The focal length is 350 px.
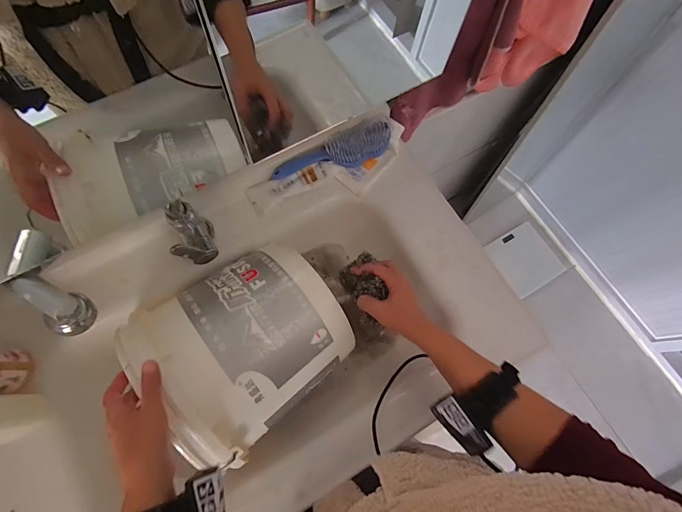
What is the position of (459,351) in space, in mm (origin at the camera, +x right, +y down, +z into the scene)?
(149, 122, 445)

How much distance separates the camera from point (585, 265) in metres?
1.55

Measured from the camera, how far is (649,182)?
4.142 ft

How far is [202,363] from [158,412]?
0.07 m

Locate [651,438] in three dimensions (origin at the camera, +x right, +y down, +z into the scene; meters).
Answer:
(1.230, 0.724, 1.408)

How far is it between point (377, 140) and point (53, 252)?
1.605 feet

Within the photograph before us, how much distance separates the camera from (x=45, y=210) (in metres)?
0.47

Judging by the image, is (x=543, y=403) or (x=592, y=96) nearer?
(x=543, y=403)

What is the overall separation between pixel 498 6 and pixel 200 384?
643 mm

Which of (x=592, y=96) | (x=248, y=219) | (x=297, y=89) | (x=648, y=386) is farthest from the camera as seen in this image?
(x=648, y=386)

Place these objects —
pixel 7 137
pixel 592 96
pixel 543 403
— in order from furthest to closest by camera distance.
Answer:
pixel 592 96
pixel 7 137
pixel 543 403

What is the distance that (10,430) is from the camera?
1.395 feet

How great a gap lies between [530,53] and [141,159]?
0.69 meters

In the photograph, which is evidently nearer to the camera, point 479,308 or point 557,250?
point 479,308

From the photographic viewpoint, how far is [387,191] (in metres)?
0.65

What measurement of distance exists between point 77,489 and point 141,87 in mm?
691

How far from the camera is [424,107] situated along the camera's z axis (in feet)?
2.19

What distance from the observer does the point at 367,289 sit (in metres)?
0.50

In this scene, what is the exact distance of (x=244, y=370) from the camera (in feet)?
1.43

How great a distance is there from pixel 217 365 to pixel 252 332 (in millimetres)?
57

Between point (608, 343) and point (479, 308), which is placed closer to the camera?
point (479, 308)

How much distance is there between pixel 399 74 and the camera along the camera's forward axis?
1997 mm

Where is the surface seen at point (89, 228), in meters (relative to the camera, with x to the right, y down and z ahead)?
(-0.355, -0.037, 0.487)
